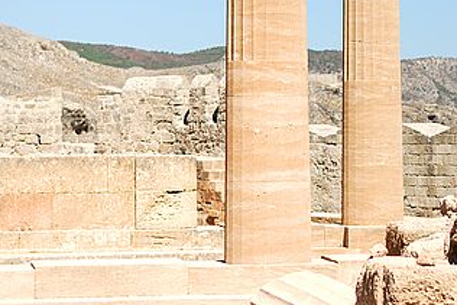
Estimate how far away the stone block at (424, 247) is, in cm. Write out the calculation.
Edge pixels: (404, 254), (448, 244)
Physical size ≈ 39.2 cm
Size in pixels = √((448 − 404)² + (254 − 244)²) = 45 px
Focal length ≈ 1660 px
Distance from the camera = focal length × physical size / size in pixels = 1660 × 39.2 / 45 = 1446.0 cm
